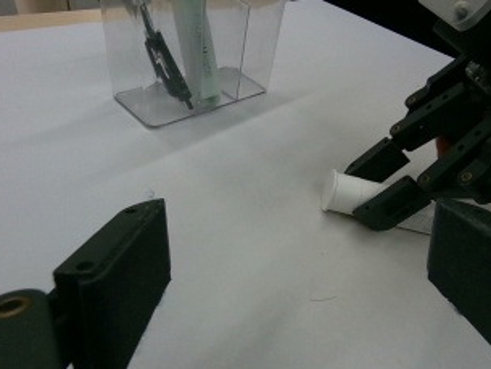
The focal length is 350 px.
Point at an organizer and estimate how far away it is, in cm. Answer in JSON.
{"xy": [192, 47], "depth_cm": 23.8}
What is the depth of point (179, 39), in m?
0.23
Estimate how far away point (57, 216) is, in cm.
18.7
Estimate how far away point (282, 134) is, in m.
0.29
